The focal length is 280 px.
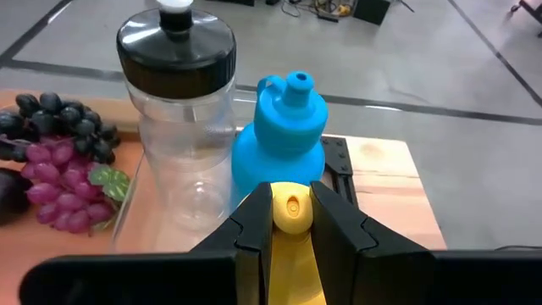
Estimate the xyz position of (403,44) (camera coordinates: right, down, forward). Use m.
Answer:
(1.163, -0.920, 2.373)

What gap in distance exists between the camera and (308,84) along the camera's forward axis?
16.0 centimetres

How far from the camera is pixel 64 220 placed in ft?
0.88

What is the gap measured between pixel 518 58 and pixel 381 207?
3154mm

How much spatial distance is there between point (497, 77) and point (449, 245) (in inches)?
69.72

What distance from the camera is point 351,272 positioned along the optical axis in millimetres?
64

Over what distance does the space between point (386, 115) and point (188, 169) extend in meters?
1.78

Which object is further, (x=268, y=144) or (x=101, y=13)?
(x=101, y=13)

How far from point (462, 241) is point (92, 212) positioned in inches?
60.67

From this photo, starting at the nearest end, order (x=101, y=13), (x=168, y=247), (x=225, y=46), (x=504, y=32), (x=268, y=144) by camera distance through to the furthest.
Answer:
1. (x=225, y=46)
2. (x=268, y=144)
3. (x=168, y=247)
4. (x=101, y=13)
5. (x=504, y=32)

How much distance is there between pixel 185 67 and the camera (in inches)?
5.67

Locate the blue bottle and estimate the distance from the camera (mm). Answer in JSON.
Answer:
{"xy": [284, 145], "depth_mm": 176}

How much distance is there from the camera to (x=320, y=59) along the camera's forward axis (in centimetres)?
206.6

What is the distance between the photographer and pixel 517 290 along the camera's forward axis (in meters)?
0.04

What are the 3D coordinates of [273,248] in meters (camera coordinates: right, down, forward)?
(0.001, 0.034, 0.096)

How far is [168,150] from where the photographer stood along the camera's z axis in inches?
7.62

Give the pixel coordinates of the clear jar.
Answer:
[176, 127]

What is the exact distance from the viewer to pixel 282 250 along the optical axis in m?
0.10

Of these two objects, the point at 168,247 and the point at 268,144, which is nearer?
the point at 268,144
